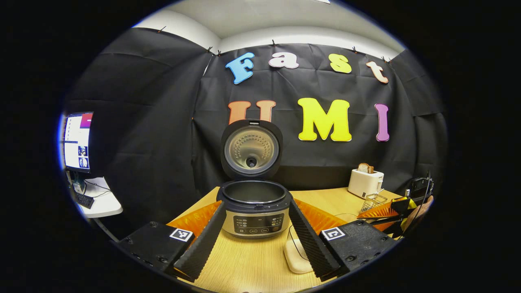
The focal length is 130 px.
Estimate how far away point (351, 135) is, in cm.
61.4
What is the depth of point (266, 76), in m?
0.77
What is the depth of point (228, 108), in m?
0.79
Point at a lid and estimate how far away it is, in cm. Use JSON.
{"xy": [252, 136], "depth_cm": 42.2}
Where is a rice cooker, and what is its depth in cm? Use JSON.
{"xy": [246, 206], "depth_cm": 26.0}
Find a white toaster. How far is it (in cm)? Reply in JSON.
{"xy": [366, 182], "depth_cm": 44.5}
